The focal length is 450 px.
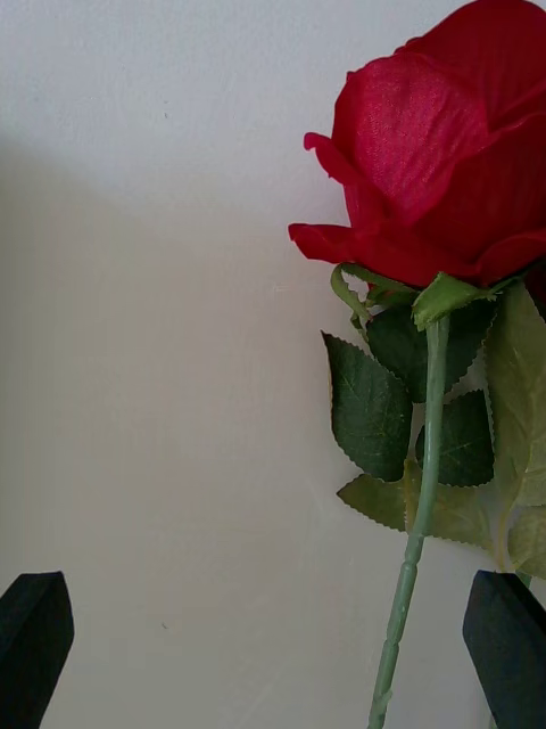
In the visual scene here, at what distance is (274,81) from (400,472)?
0.151 m

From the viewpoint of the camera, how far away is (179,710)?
183 millimetres

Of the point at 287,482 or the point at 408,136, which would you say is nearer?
the point at 408,136

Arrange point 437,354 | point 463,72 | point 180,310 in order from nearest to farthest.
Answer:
1. point 463,72
2. point 437,354
3. point 180,310

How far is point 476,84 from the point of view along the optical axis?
101 millimetres

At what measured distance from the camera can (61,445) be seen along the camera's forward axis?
17.6 centimetres

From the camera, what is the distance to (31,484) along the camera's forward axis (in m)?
0.177

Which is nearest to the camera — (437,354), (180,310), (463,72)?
(463,72)

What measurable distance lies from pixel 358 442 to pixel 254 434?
0.041 m

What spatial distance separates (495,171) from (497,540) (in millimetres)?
119

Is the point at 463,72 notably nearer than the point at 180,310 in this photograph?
Yes

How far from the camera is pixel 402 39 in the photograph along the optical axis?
0.164 meters

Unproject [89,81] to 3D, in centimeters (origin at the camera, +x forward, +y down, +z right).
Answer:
(16.7, -10.7, -6.8)

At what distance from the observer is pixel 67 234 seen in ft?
0.559

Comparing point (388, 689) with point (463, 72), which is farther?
point (388, 689)

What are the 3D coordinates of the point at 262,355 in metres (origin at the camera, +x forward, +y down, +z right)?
(0.173, -0.003, -0.003)

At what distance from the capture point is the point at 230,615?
0.591 ft

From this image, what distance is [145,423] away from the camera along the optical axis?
0.574 ft

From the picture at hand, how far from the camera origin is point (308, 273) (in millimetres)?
170

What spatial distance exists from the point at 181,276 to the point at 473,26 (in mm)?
115

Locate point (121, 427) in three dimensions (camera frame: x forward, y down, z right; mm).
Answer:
(175, 25, -59)

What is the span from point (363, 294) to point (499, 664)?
11.9 centimetres

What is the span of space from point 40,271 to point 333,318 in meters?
0.115
